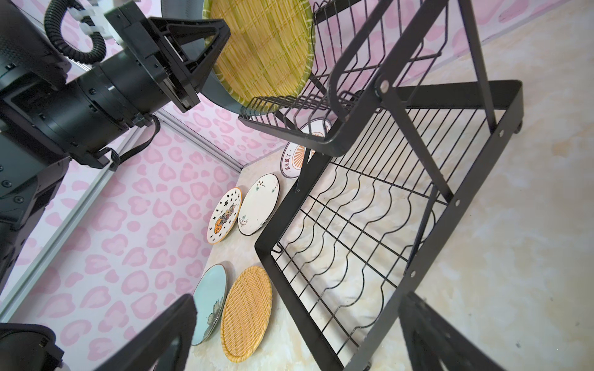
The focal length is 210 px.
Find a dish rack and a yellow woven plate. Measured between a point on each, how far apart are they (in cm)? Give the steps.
Dish rack: pixel (357, 231), depth ≈ 36.2 cm
Yellow woven plate: pixel (246, 311), depth ≈ 48.4 cm
Difference in the image plane ≈ 29.8 cm
Depth difference = 48.4 − 36.2 = 12.2 cm
Distance = √(difference in the image plane² + depth difference²) = √(29.8² + 12.2²) = 32.2 cm
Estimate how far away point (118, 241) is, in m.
0.665
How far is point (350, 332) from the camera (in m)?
0.307
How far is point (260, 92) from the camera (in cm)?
32.9
